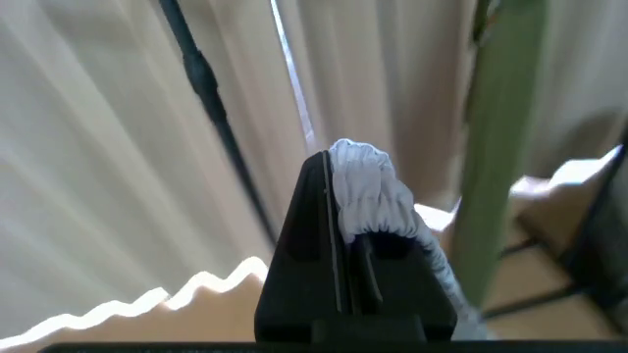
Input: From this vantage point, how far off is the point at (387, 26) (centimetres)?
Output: 64.0 centimetres
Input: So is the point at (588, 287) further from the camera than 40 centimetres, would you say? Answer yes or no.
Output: yes
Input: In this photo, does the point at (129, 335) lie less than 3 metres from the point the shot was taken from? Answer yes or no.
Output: yes
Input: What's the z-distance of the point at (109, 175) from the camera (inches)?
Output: 29.1 inches
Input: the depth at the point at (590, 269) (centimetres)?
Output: 82.0 centimetres
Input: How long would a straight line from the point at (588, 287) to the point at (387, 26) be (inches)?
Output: 33.2 inches
